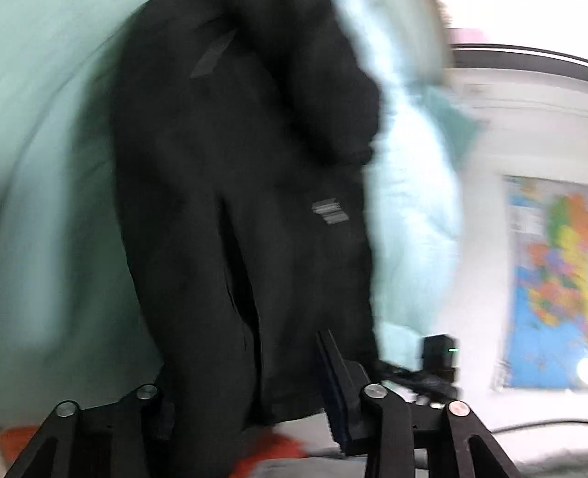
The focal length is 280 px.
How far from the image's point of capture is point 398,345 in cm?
70.8

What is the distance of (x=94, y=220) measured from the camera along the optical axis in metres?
0.143

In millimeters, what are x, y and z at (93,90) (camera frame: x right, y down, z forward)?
(-124, -99, 131)

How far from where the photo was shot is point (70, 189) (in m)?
0.128

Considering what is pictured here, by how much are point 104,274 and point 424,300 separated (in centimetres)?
80.2

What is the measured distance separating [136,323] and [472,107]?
1354 millimetres

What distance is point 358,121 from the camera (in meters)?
0.296

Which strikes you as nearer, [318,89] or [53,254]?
[53,254]

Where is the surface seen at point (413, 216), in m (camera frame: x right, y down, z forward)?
(0.335, -0.067, 0.750)

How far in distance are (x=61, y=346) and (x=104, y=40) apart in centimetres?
20.5

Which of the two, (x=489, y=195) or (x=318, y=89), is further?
(x=489, y=195)

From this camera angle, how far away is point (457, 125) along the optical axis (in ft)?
3.003

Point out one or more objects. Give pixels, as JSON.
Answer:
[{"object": "colourful wall map", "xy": [563, 284]}, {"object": "pale mint bed cover", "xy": [9, 155]}, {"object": "large black jacket", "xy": [239, 168]}]

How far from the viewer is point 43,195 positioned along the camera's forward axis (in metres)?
0.114

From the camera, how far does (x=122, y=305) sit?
15.9 centimetres

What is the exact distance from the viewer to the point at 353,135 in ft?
0.987

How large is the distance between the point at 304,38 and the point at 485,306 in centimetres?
102.6

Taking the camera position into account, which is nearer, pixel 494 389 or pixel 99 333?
pixel 99 333
